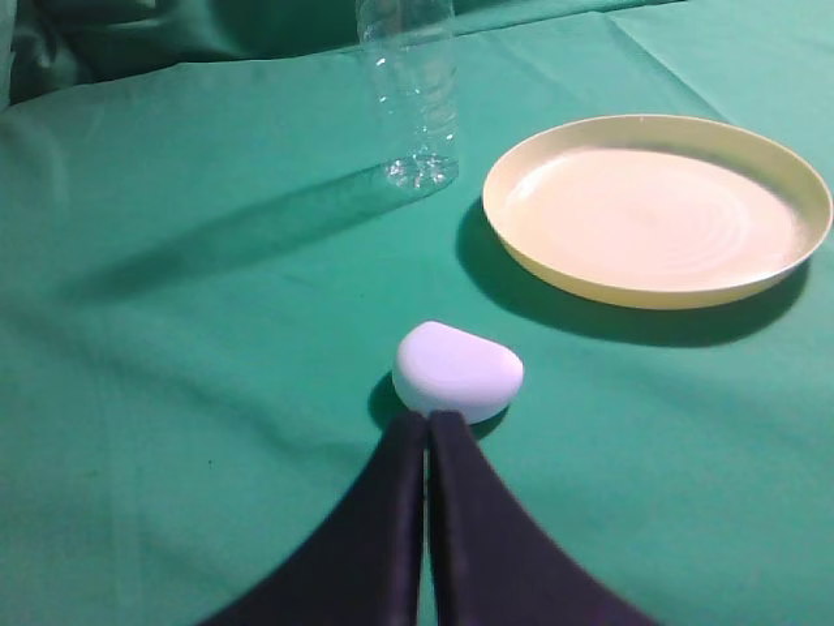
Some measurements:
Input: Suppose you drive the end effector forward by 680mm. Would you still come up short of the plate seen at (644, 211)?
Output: no
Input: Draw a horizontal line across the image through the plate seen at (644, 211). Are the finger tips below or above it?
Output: below
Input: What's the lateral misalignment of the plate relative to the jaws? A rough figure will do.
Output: 130mm to the right
